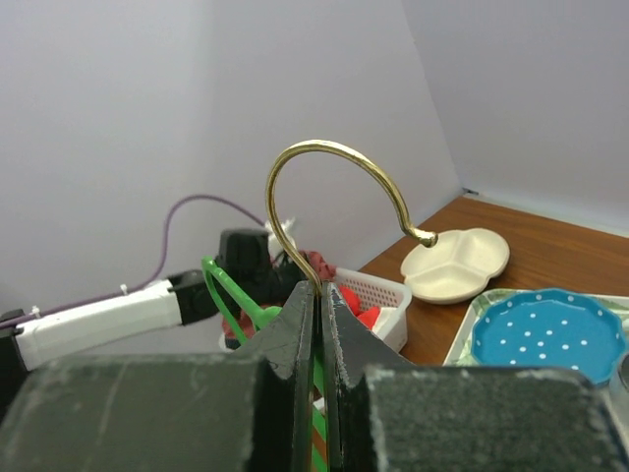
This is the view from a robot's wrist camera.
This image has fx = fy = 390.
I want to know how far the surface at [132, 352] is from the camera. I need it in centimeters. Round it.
~82 cm
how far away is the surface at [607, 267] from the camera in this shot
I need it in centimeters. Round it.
~62 cm
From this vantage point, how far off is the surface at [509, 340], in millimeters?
~580 mm
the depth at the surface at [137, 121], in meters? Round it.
~0.70 m
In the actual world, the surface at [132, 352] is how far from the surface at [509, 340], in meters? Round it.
~0.73 m
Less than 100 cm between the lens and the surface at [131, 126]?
yes
